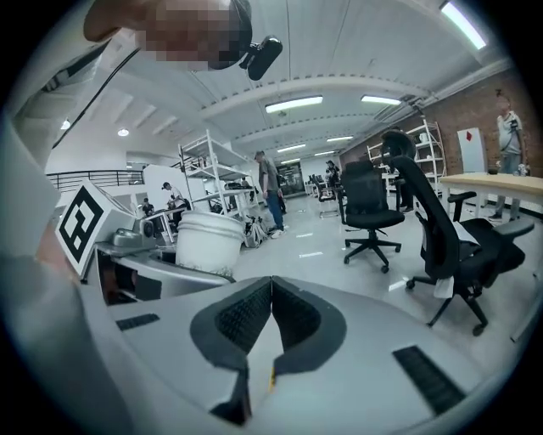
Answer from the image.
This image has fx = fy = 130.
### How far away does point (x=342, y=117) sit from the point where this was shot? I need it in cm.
333 centimetres.

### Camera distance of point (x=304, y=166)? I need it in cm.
531 centimetres.

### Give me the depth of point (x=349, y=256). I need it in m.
1.14 metres.

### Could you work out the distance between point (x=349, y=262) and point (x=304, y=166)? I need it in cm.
499 centimetres.

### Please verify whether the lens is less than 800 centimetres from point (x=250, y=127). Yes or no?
Yes.

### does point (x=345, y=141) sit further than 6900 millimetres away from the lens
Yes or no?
No.

